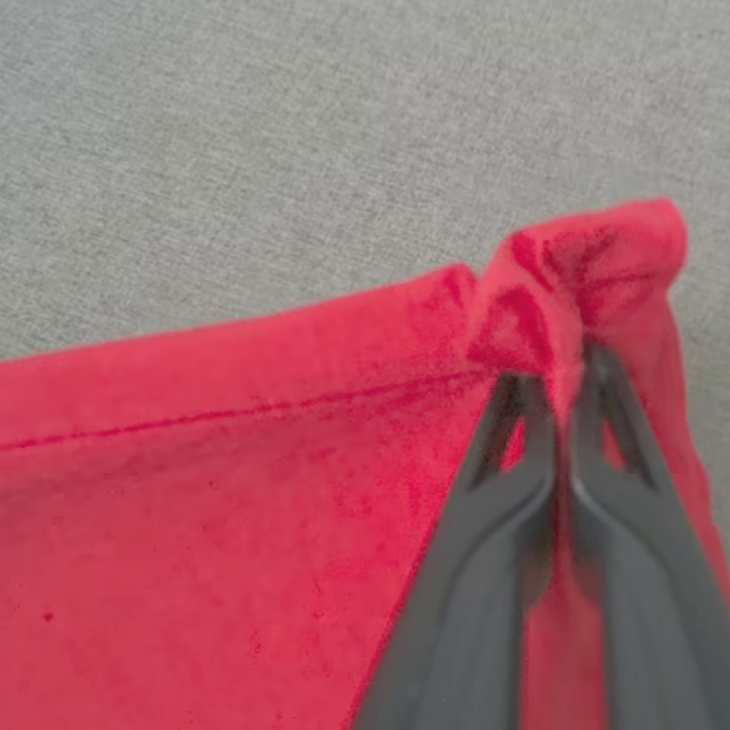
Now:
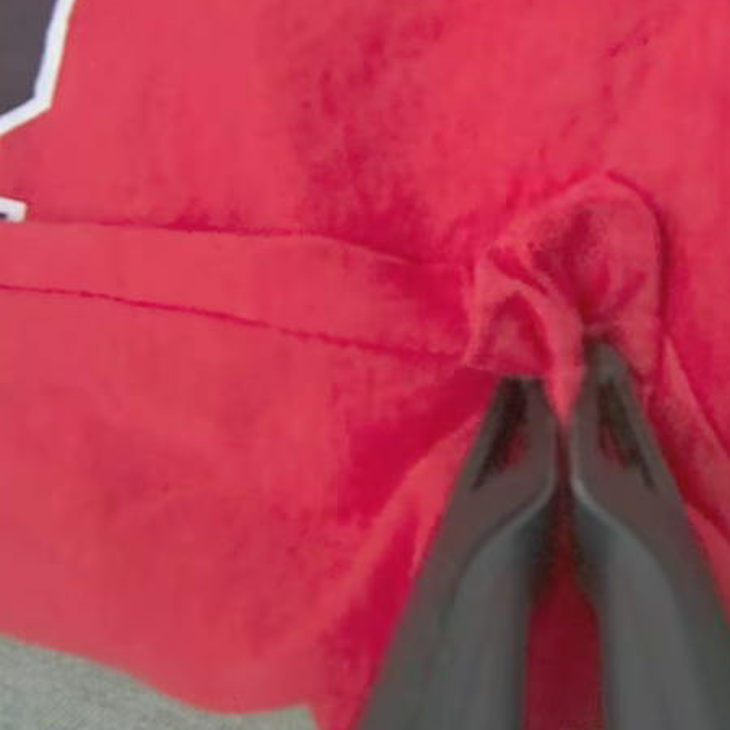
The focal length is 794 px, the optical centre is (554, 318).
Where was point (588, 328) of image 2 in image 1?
moved
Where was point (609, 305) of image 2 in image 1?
moved
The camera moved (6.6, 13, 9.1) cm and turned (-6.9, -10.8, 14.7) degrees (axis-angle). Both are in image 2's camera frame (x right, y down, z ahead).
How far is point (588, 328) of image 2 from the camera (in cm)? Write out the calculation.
Match in image 1: it moved, so can't triangulate
Estimated depth: about 10.1 cm
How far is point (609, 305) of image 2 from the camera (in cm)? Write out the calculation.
Match in image 1: it moved, so can't triangulate
Estimated depth: about 10.1 cm
